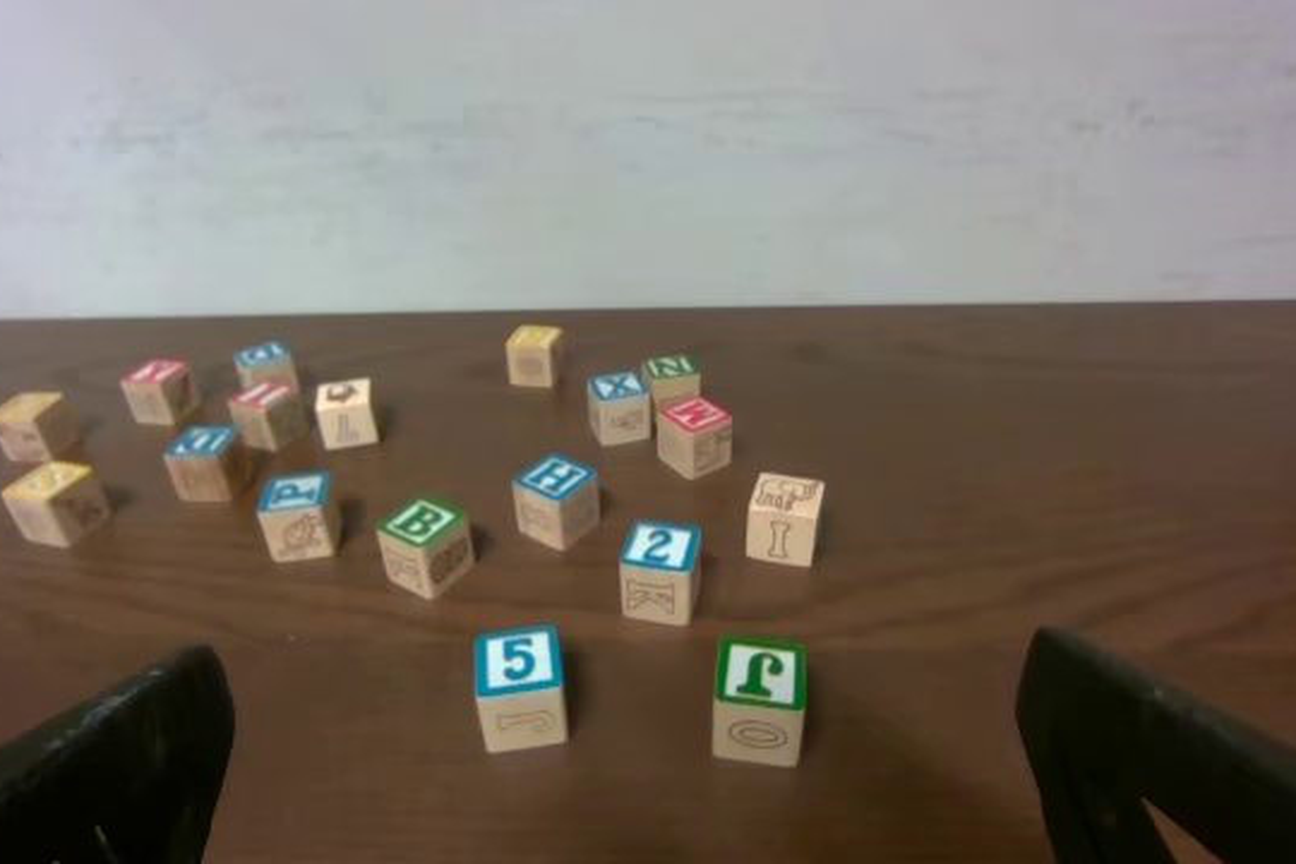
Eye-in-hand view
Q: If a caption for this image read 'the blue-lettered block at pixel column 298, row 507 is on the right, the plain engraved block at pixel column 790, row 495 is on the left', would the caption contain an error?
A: yes
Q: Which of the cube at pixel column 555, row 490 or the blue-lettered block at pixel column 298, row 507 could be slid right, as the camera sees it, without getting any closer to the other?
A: the cube
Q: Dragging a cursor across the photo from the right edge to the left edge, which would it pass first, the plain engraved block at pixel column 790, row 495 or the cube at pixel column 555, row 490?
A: the plain engraved block
